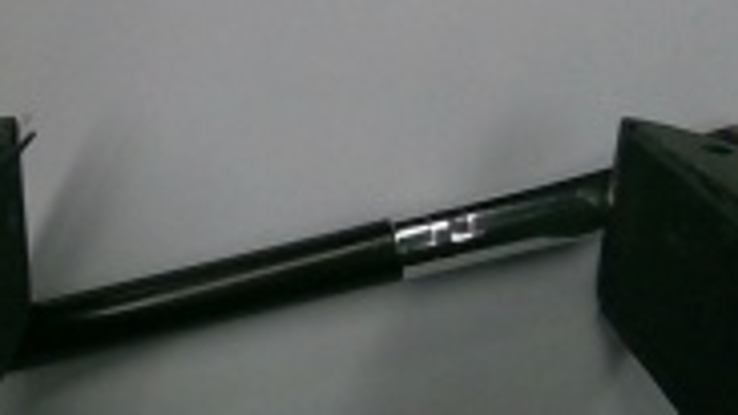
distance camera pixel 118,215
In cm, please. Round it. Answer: That's 11 centimeters.
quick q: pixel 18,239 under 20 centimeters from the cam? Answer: yes
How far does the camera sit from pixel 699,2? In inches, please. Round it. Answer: Roughly 5 inches from the viewpoint.
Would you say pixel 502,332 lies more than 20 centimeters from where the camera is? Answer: no
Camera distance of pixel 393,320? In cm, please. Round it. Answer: About 11 centimeters from the camera.
